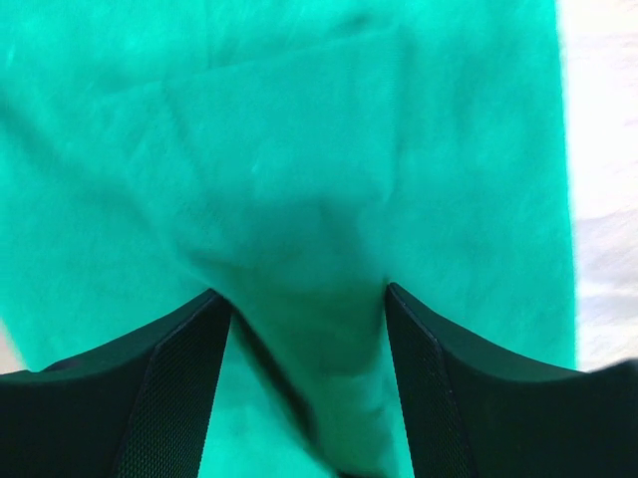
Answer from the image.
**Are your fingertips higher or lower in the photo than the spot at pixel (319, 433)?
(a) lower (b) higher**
b

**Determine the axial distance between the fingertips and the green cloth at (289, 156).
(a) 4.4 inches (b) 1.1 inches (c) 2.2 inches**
b

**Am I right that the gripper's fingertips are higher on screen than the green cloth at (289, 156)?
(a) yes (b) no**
b

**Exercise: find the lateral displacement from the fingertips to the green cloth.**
Left 0.2 inches

